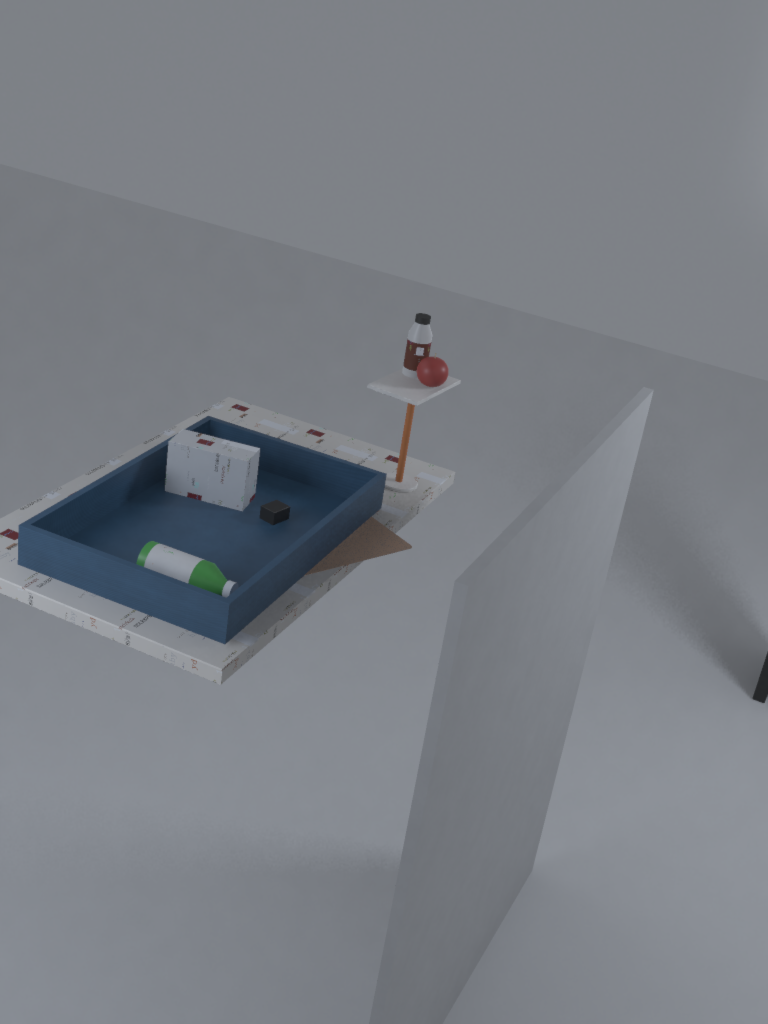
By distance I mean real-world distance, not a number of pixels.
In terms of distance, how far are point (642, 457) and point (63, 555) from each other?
3.61 metres

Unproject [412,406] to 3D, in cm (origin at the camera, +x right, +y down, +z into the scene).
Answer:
(5.6, -20.8, 261.9)

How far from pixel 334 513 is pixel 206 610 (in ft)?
1.26

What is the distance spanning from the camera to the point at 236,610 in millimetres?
2094

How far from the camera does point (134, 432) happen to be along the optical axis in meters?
4.92

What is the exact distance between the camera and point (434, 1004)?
251.4 centimetres

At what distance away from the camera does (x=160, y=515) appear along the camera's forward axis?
2.44m

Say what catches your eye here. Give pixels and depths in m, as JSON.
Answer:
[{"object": "bottle", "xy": [417, 344], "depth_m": 2.590}]

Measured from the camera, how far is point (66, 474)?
4.54 meters

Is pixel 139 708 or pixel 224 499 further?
pixel 139 708

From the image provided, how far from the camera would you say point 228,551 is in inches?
92.61

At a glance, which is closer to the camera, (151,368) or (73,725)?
(73,725)

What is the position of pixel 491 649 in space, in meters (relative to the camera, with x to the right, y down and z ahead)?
(0.163, 0.208, 2.012)

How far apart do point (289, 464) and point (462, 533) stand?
78.91 inches

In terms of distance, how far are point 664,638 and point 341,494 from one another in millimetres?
1856

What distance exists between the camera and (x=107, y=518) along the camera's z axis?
2396mm

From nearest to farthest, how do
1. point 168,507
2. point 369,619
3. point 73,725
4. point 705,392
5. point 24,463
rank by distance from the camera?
point 168,507, point 73,725, point 369,619, point 24,463, point 705,392

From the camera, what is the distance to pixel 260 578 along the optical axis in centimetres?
214.3
